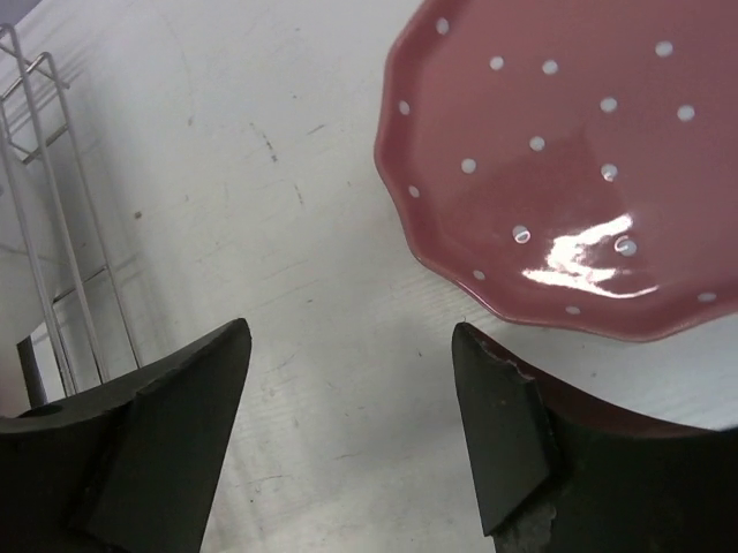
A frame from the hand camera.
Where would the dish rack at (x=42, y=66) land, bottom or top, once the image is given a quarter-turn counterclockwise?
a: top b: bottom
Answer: b
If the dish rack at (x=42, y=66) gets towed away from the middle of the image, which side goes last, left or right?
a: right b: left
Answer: a
